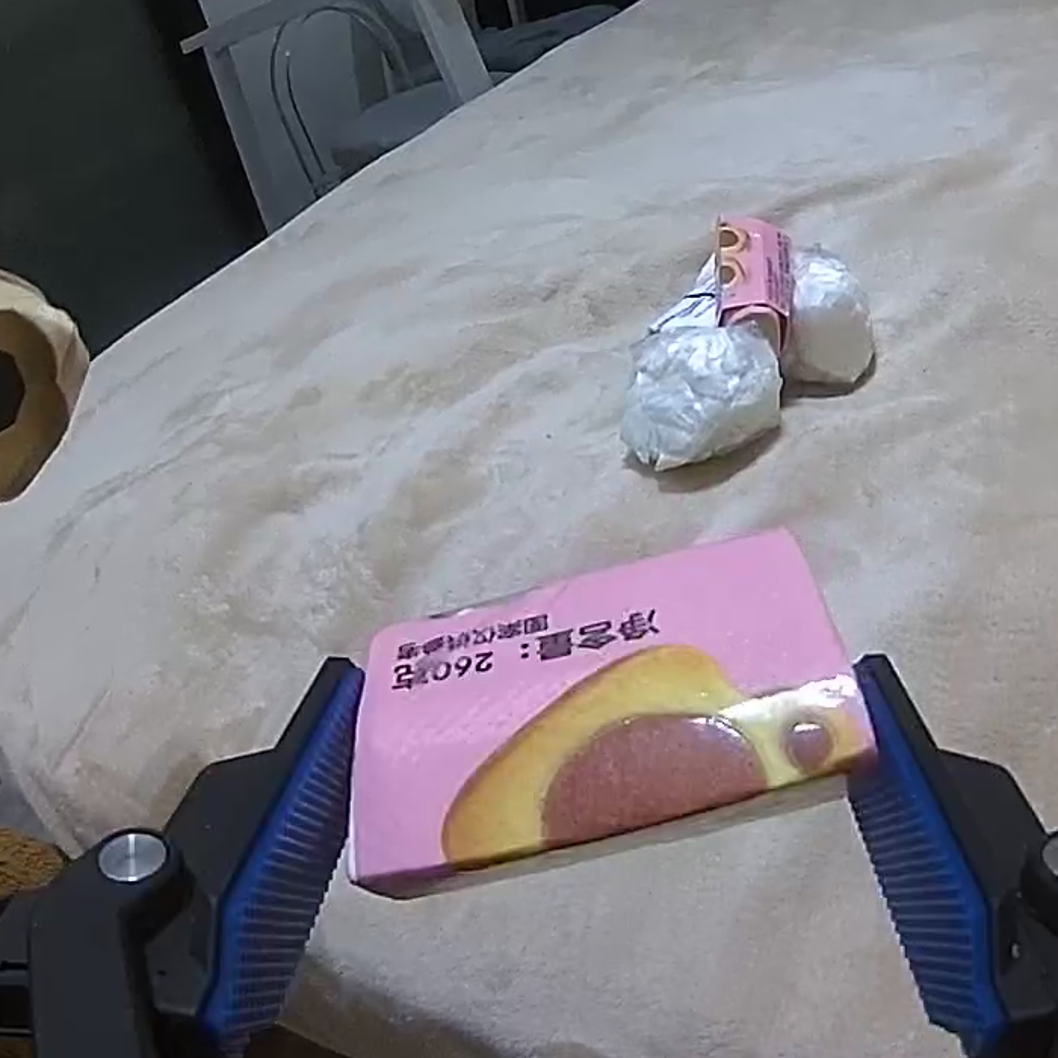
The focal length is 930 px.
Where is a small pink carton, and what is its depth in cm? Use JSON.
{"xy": [664, 691], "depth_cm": 10.2}
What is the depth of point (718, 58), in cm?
96.4
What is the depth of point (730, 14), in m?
1.188
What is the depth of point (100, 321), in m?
1.469
